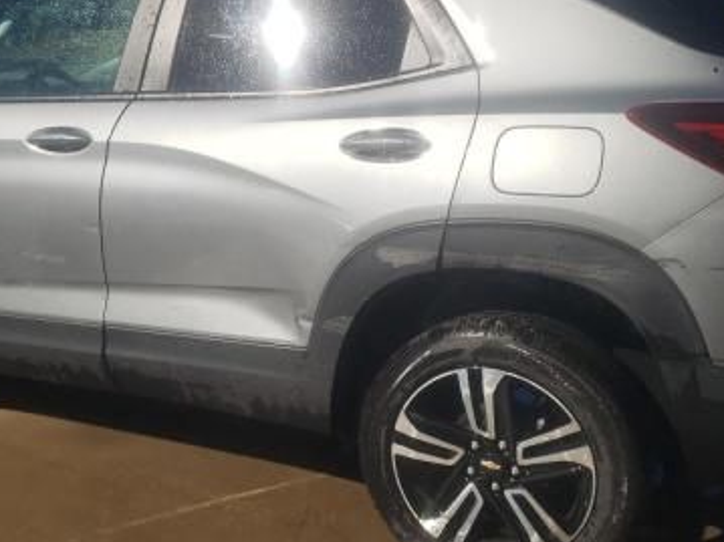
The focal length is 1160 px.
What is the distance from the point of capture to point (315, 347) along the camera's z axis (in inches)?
127

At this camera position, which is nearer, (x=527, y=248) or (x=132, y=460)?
(x=527, y=248)

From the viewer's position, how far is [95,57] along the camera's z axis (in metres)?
3.69

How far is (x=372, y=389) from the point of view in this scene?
3.22 meters

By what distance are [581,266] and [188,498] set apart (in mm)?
1540

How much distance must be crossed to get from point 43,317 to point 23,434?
0.67m

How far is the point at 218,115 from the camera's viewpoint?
10.9 feet

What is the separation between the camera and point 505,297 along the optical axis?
308 cm

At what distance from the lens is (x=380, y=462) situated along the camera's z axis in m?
3.20

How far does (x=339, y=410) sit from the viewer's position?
3.36 meters

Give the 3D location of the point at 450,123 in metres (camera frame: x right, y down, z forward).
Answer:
(0.23, -0.38, 3.00)

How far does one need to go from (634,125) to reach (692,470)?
2.89ft

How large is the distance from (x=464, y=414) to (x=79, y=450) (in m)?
1.56

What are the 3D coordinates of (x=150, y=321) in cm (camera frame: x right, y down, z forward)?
(-64, 15, 346)

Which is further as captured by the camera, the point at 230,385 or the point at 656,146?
the point at 230,385

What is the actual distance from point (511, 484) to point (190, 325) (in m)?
1.04

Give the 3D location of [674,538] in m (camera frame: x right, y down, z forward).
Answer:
(0.91, 0.79, 3.45)

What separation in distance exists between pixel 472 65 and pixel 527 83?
0.54 ft

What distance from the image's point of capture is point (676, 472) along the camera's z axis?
10.4 feet

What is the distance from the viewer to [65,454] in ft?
13.0

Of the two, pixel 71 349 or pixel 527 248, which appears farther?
pixel 71 349
